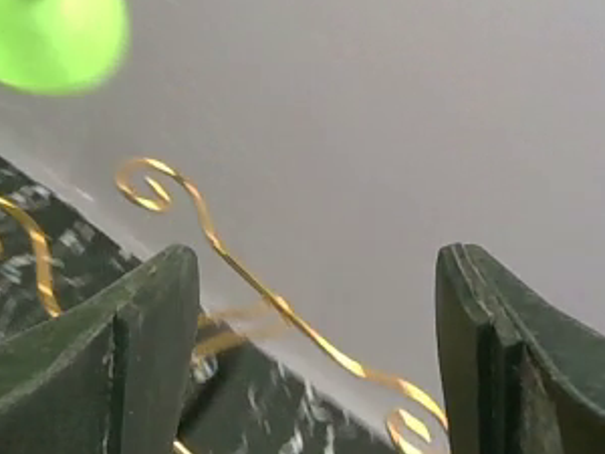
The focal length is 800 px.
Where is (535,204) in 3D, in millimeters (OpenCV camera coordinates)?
(204, -19, 683)

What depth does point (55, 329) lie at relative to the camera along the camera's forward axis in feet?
0.34

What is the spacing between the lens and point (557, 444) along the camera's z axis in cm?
7.1

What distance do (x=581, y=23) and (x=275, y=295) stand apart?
0.39 m

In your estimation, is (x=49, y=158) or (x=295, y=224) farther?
(x=49, y=158)

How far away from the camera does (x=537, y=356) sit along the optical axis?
3.48 inches

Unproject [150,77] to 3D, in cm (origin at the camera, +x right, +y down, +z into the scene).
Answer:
(-14.4, -14.3, 75.9)

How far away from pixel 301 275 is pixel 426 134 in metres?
0.19

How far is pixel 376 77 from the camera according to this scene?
68.7cm

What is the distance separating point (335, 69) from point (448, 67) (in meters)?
0.10

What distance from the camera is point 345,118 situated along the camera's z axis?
0.71 metres

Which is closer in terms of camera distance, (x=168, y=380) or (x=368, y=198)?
(x=168, y=380)

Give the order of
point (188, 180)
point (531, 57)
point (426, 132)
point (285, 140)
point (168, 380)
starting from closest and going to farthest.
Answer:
1. point (168, 380)
2. point (531, 57)
3. point (426, 132)
4. point (285, 140)
5. point (188, 180)

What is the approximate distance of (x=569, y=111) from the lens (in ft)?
2.11

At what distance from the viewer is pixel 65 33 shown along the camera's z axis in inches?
10.43

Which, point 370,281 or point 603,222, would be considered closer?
point 603,222

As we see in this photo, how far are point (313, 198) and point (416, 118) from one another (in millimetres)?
128

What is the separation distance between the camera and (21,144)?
2.710 feet

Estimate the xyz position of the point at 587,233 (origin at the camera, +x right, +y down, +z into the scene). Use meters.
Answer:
(0.249, 0.005, 0.677)

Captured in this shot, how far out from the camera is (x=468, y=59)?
2.146ft

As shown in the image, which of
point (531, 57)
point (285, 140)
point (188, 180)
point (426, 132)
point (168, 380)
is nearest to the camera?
point (168, 380)

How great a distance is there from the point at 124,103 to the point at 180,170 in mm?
84

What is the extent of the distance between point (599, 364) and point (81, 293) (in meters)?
0.69
